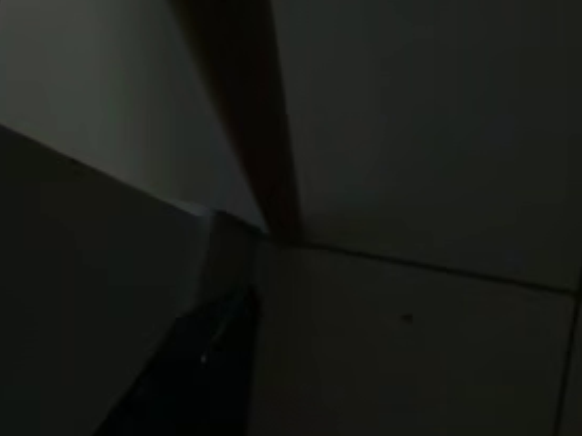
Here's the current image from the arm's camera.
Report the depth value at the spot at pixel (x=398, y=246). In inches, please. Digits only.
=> 26.0
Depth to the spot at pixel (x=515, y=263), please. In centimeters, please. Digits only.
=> 63.4
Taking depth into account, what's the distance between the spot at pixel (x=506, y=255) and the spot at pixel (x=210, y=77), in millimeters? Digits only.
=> 311
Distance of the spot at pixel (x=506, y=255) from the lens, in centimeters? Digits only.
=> 63.6
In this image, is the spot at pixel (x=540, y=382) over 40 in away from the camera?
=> nope
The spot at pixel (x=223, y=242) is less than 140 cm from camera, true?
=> yep
